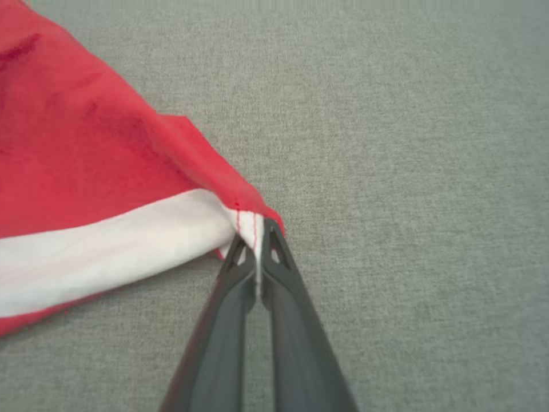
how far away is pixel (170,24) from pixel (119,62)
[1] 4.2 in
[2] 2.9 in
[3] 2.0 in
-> 3
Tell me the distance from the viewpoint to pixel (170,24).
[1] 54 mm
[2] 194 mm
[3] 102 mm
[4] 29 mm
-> 2
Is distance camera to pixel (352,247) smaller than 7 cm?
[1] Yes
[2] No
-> 2
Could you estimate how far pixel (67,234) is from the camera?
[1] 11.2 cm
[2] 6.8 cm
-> 1
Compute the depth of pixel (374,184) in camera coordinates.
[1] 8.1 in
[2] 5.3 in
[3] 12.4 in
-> 2
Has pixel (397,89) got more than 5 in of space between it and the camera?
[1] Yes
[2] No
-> 1
